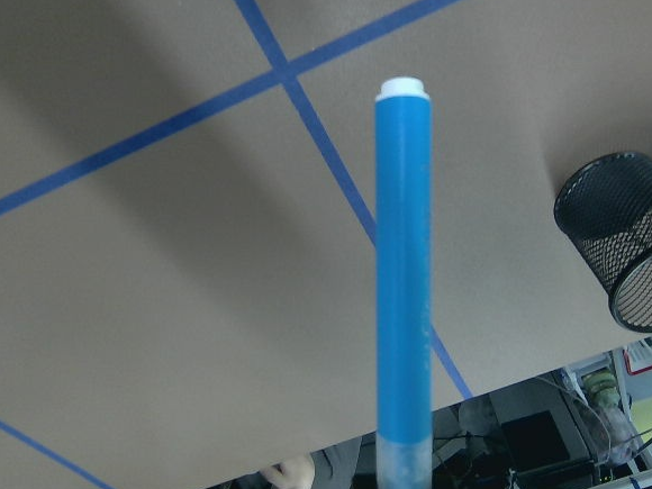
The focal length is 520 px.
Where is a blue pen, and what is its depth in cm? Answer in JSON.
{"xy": [404, 119], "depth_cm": 11.3}
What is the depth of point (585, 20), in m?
0.313
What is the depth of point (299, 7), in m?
0.288
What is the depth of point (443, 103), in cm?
33.6
